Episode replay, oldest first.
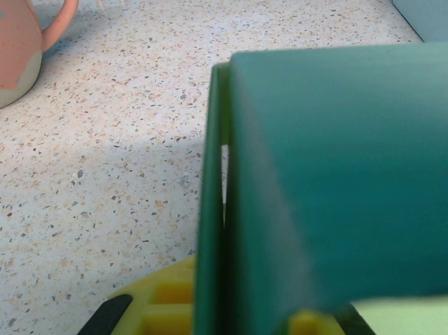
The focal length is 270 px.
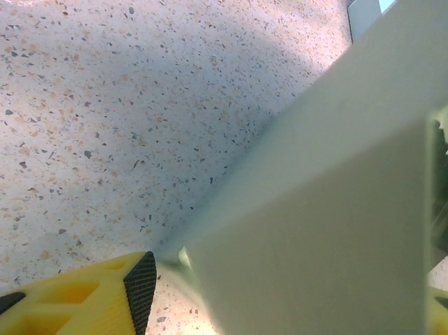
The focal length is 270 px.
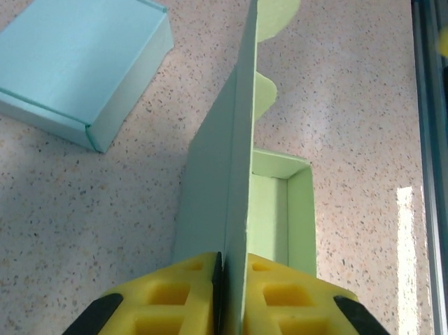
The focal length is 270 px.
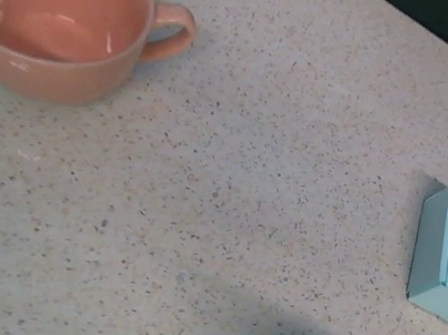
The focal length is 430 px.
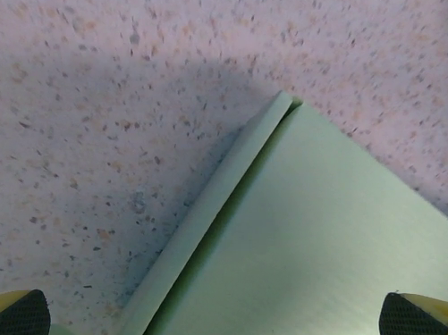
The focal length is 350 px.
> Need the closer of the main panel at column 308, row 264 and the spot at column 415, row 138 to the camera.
The main panel at column 308, row 264
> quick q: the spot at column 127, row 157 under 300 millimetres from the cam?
Yep
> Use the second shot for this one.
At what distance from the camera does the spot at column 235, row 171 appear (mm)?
184 millimetres
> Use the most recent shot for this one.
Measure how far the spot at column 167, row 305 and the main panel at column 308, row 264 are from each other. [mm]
49 millimetres
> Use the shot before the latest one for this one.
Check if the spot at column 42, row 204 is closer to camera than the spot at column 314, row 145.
Yep
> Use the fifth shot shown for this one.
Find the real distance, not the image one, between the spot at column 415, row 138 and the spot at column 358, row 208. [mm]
90 millimetres
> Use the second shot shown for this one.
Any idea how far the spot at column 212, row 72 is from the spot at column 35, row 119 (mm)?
118 millimetres
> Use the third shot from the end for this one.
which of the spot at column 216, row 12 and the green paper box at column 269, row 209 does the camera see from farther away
The spot at column 216, row 12
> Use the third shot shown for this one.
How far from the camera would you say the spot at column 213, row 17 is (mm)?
336 millimetres
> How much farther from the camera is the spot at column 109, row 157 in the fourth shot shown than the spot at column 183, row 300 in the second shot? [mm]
180 millimetres
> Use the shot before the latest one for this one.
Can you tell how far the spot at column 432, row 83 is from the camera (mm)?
503 millimetres
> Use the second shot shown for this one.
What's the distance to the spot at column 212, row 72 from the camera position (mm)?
201 millimetres
